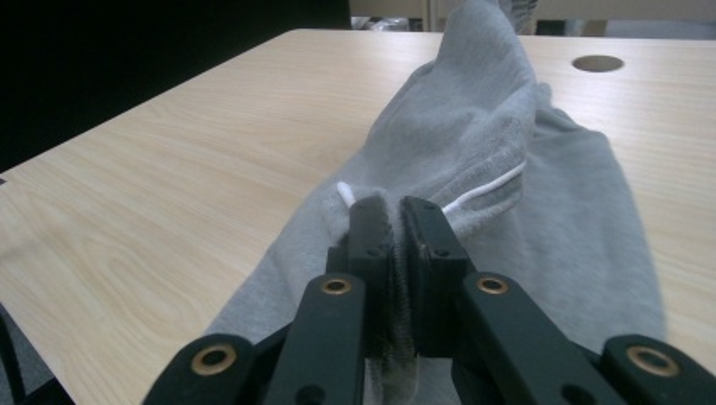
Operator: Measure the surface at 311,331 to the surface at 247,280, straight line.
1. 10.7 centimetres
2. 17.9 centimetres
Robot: 2
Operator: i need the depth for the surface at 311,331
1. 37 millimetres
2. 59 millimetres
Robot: 2
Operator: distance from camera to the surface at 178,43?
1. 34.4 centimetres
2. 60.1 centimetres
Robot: 2
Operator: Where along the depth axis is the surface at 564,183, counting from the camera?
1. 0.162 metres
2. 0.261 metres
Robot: 2
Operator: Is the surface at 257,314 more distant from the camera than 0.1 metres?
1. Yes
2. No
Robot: 1
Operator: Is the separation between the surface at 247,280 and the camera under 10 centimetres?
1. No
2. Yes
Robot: 1
